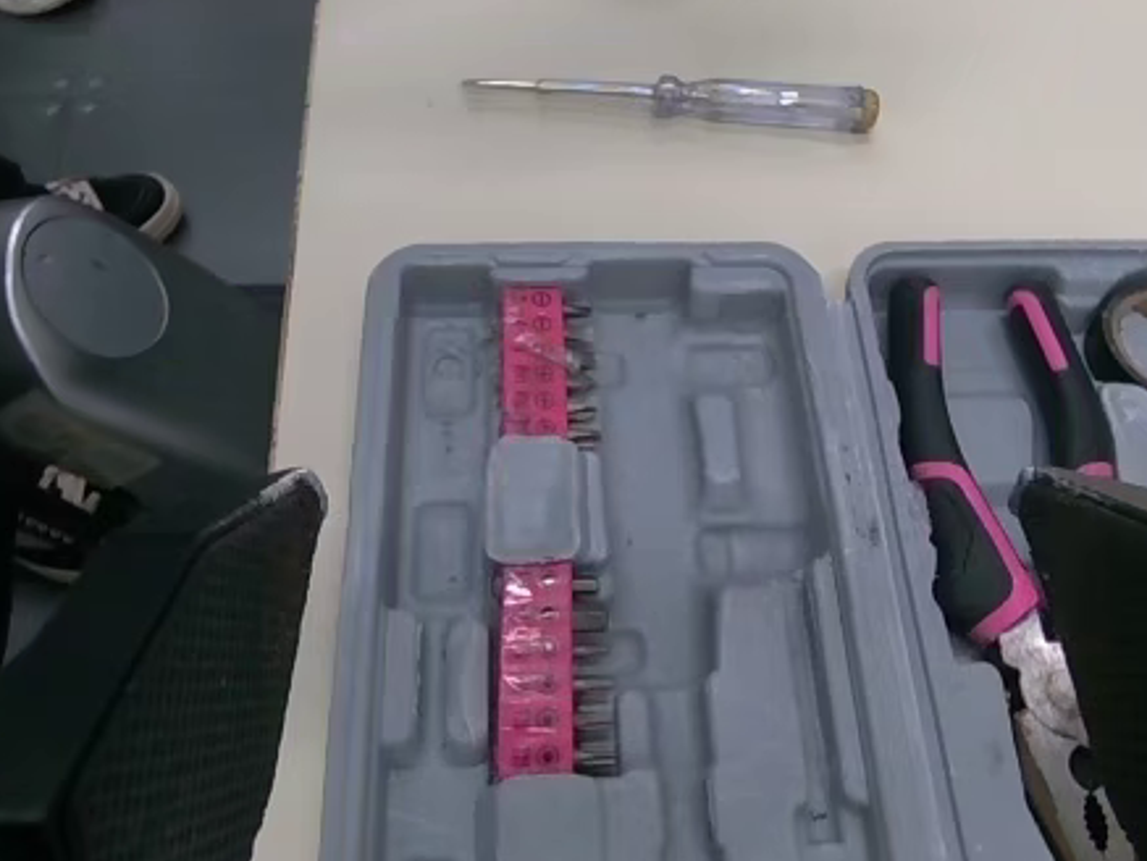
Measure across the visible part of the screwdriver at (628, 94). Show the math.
Physical span: about 13.4 cm
Edges: (465, 83), (876, 111)
Apparent span = sqrt((876 - 465)^2 + (111 - 83)^2) = 412 px
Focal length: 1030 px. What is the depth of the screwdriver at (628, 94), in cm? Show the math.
Distance from the camera = focal length * physical span / apparent span = 1030 * 13.4 / 412 = 33.5 cm
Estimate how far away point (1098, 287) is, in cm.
28.2
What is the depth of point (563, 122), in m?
0.331
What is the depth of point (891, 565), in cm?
23.6
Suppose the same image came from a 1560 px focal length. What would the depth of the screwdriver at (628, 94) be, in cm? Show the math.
Distance from the camera = focal length * physical span / apparent span = 1560 * 13.4 / 412 = 50.7 cm
